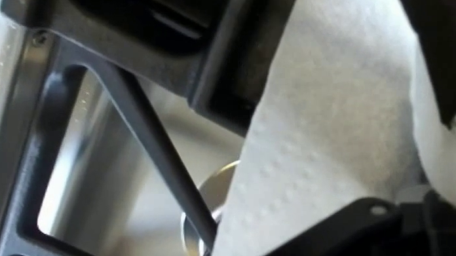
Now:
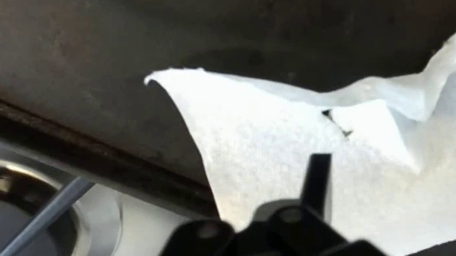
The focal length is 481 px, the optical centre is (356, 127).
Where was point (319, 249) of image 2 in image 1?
on the gripper
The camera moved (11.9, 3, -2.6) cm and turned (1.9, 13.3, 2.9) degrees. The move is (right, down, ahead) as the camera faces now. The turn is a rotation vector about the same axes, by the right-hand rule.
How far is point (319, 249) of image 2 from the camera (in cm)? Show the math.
In image 1: it moves with the camera, so can't triangulate
Depth by eye ≈ 10.5 cm
